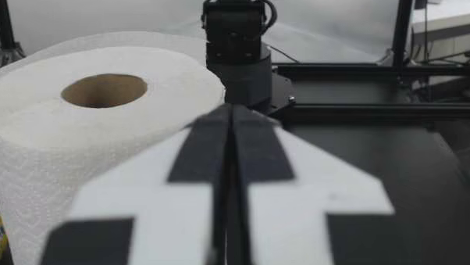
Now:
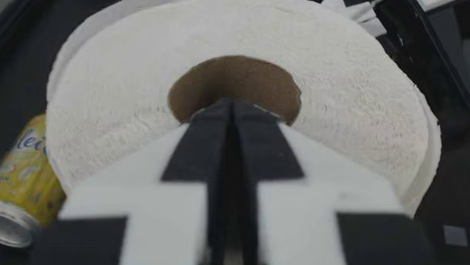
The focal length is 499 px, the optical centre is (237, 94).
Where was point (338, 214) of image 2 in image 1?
on the gripper
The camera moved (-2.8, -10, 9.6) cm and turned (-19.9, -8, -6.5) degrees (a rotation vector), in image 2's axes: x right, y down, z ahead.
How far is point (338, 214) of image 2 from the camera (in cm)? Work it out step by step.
In image 1: it moves with the camera, so can't triangulate
Estimated depth: about 6.5 cm
